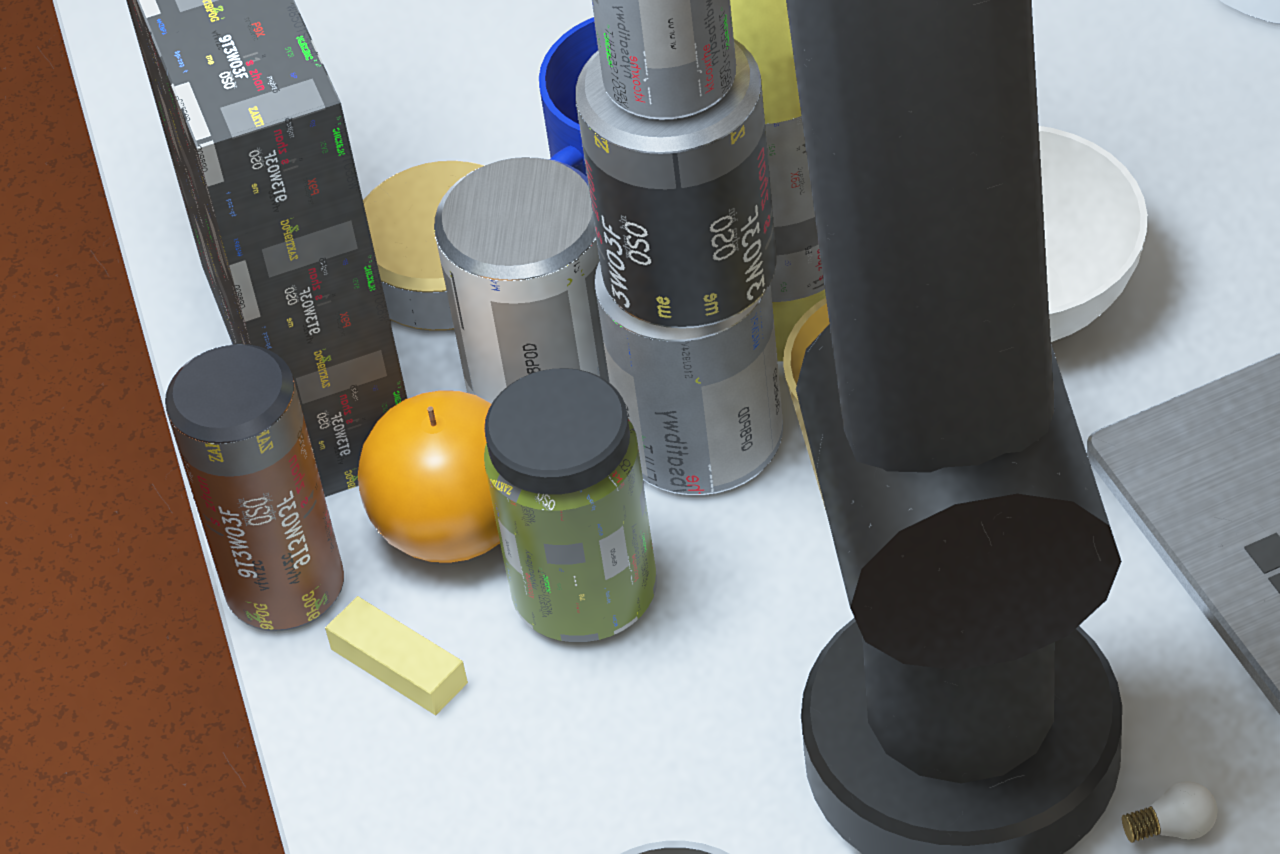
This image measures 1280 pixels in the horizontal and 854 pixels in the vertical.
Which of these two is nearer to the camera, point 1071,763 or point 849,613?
point 1071,763

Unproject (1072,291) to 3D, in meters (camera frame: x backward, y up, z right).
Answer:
(-1.453, 0.062, 0.198)

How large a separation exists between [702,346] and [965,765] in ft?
0.695

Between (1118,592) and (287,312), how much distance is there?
37.1 centimetres

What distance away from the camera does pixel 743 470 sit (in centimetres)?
139.1

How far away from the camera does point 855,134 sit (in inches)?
38.84

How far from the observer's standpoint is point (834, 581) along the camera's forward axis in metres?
1.362

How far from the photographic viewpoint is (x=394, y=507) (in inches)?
53.02

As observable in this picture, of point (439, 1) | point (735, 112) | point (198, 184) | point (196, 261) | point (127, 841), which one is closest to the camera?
point (735, 112)

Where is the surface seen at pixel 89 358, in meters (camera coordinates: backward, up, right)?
(-2.475, 0.054, -0.430)

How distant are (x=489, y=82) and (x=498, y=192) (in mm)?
221

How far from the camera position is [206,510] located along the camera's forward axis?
4.318 ft

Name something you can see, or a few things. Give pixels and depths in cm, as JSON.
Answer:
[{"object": "box", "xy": [276, 207], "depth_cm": 128.5}, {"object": "can", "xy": [681, 202], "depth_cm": 125.6}]

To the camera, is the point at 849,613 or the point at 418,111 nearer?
the point at 849,613

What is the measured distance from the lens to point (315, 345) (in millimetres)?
1349

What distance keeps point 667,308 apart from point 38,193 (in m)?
1.401

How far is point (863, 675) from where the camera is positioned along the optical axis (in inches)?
50.60

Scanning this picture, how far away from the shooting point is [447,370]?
1.463 meters
